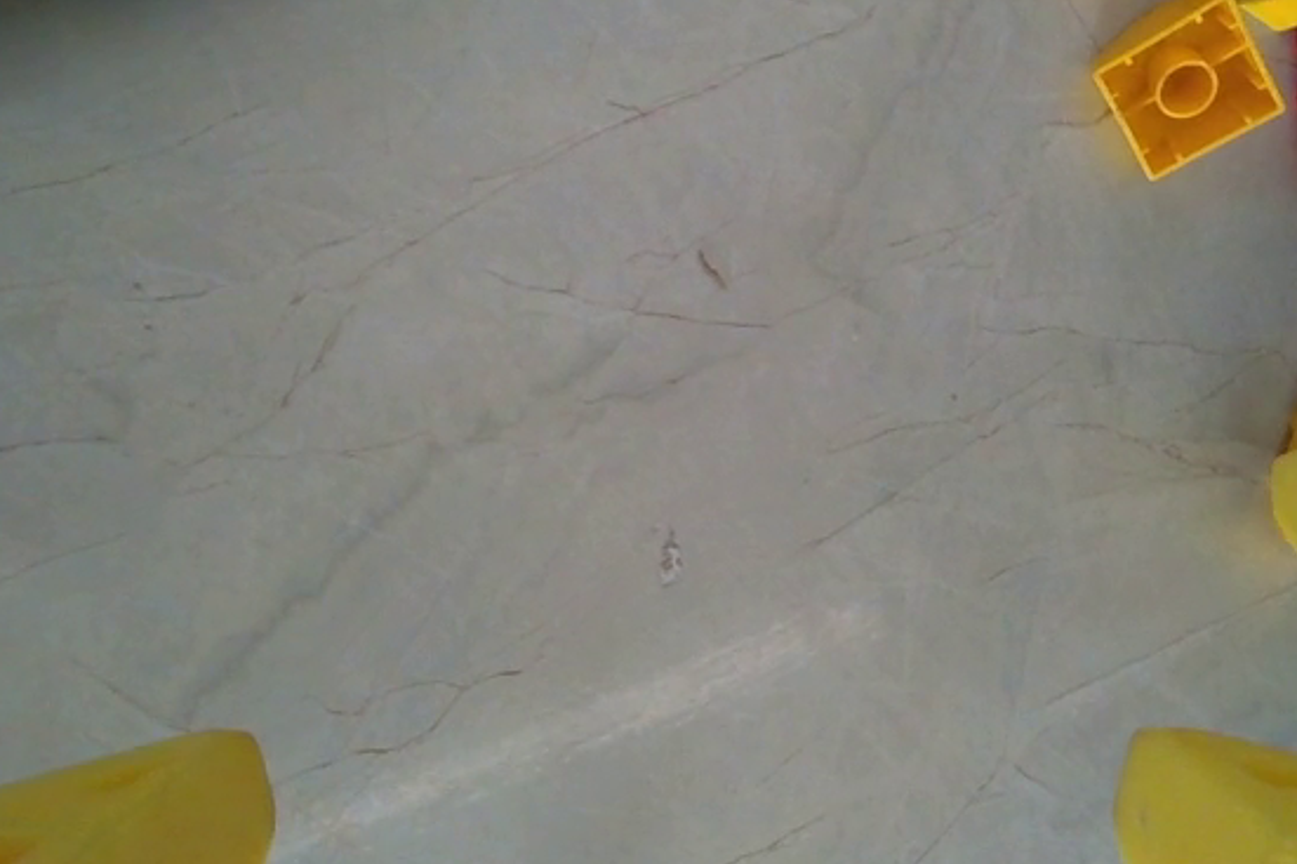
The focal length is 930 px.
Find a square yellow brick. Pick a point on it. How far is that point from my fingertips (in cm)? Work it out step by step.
Where the fingertips would meet: at (693, 778), depth ≈ 9.3 cm
Square yellow brick: at (1182, 78), depth ≈ 22.1 cm
Forward = object depth − fingertip depth = 22.1 − 9.3 = 12.8 cm
Right of the fingertips ≈ 11.9 cm
Down from the fingertips ≈ -12.0 cm
Total distance = √(forward² + right² + down²) = √(12.8² + 11.9² + (-12.0)²) = 21.2 cm
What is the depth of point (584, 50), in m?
0.18
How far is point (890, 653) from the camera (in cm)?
21.6
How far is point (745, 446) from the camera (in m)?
0.20
